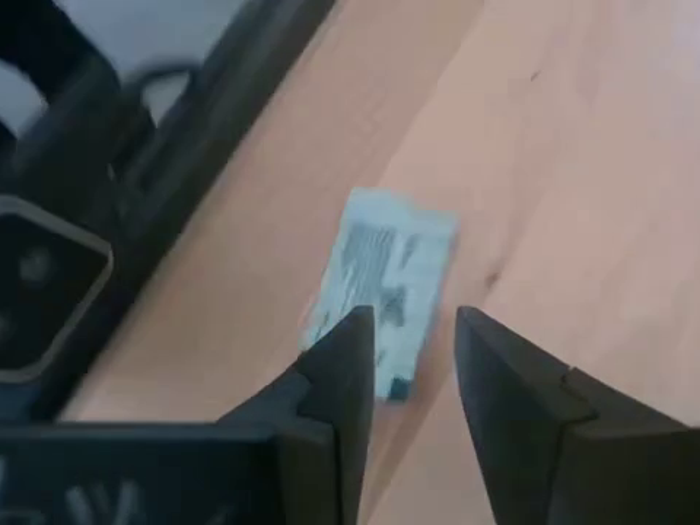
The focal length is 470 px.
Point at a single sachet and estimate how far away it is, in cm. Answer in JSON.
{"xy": [382, 280], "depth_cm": 14.3}
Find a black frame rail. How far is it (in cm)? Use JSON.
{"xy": [178, 131], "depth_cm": 16.0}
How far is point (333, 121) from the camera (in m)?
0.161
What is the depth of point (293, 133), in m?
0.161
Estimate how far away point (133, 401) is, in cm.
14.2
